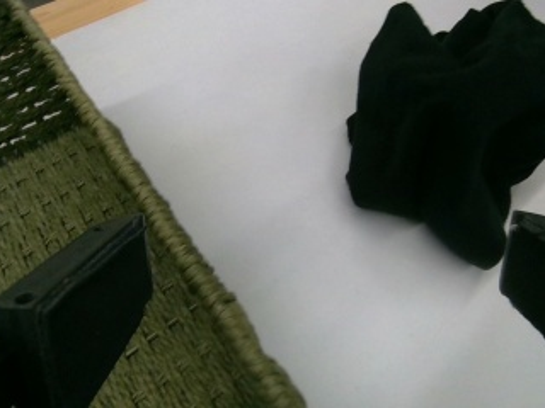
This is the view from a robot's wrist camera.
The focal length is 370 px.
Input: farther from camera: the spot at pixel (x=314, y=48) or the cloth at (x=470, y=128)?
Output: the spot at pixel (x=314, y=48)
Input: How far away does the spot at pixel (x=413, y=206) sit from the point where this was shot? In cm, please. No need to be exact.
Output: 24 centimetres
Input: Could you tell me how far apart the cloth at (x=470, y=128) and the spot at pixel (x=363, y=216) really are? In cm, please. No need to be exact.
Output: 9 centimetres
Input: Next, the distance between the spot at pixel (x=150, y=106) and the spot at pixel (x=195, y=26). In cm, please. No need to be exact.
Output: 11 centimetres
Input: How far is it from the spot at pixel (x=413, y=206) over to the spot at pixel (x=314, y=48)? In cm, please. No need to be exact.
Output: 19 centimetres
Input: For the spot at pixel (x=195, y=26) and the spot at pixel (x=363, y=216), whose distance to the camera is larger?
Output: the spot at pixel (x=195, y=26)
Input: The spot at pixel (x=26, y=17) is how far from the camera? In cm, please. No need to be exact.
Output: 18 centimetres
